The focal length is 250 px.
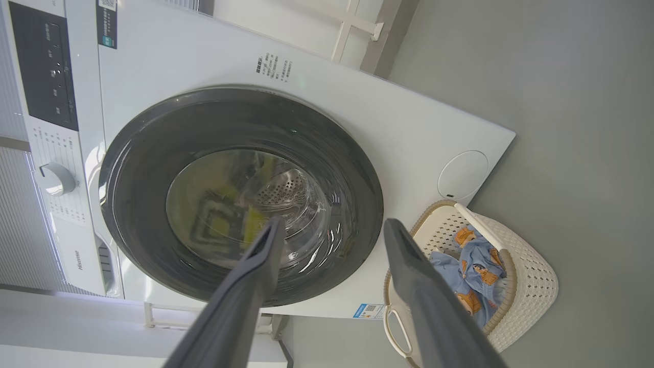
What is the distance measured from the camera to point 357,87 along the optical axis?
1.222ft

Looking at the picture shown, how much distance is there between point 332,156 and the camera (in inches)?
14.72

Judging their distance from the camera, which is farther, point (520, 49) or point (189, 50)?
point (520, 49)

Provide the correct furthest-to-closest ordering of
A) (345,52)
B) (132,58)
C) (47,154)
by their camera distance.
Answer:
1. (345,52)
2. (47,154)
3. (132,58)

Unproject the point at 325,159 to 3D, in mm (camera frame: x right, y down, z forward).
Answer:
(0, -34, 379)

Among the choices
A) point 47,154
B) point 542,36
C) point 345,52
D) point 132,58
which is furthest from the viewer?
point 345,52

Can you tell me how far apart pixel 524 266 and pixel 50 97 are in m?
0.691

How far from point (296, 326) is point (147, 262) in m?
1.328

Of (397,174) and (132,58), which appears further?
(397,174)

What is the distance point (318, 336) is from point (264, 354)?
0.533 meters

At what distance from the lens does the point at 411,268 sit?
7.9cm

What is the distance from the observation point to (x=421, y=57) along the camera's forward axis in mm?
850

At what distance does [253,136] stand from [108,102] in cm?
20.6

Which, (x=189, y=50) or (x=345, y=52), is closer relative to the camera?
(x=189, y=50)

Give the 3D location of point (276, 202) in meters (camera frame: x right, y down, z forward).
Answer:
(-0.100, 0.042, 0.512)

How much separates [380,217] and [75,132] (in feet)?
1.620

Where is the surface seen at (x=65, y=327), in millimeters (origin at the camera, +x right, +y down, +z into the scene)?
(-1324, 743, 1199)

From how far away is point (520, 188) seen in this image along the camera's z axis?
447mm

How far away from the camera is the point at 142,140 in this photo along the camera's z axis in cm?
33.2

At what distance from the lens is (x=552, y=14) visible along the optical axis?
17.57 inches

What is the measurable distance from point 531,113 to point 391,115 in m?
0.281

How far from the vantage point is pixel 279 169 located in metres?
0.467

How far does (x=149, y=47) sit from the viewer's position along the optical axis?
31.5cm
